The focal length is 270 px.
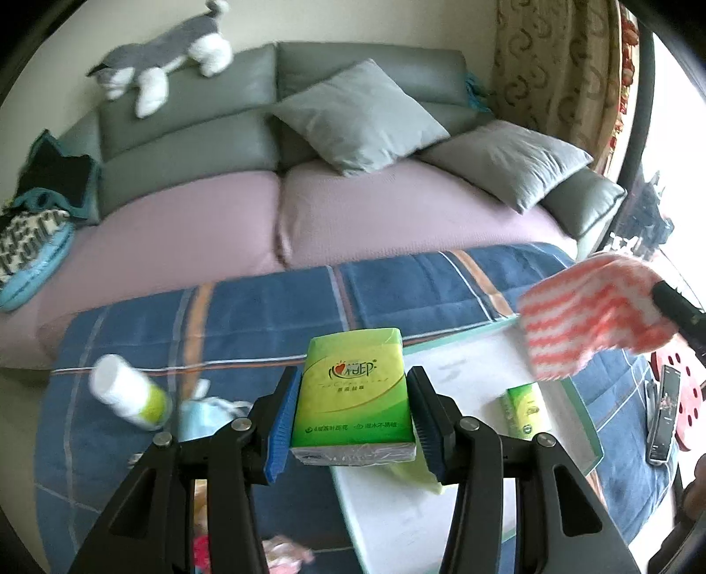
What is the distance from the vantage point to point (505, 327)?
30.9cm

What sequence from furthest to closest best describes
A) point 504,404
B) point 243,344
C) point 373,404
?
point 243,344 > point 504,404 > point 373,404

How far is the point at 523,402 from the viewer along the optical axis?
23.1 cm

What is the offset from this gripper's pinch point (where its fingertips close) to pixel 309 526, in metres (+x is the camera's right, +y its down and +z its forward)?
(-0.037, 0.166, 0.050)

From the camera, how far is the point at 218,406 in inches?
9.31

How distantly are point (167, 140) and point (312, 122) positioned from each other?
53.1 cm

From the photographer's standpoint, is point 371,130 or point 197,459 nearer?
point 197,459

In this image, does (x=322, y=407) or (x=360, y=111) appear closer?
(x=322, y=407)

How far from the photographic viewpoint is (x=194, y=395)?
0.259m

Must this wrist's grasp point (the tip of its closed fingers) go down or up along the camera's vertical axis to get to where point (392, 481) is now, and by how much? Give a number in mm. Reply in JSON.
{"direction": "down", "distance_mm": 131}

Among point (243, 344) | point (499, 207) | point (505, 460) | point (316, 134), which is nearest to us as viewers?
point (505, 460)

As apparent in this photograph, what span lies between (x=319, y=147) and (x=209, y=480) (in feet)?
2.562

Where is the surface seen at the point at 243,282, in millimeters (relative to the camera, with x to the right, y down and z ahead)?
(-162, -31, 385)

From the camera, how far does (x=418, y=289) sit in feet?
1.230

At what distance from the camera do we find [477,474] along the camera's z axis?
0.054m

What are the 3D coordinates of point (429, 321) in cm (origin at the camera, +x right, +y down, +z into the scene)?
(10.0, 2.3, 33.5)

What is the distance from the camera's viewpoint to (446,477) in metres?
0.063

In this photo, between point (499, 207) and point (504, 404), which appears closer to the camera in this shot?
point (504, 404)

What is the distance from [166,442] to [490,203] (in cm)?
69.6

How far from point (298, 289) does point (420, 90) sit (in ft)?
3.069

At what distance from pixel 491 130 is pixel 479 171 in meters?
0.214

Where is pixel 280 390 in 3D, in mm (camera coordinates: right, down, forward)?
(-26, 33, 96)

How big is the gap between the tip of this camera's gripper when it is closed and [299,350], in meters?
0.188

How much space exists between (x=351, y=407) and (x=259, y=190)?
708 mm

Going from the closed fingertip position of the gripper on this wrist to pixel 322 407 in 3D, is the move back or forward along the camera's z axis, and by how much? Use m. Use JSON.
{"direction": "back", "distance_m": 0.033}

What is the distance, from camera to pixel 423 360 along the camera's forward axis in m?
0.292

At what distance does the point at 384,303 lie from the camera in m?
0.357
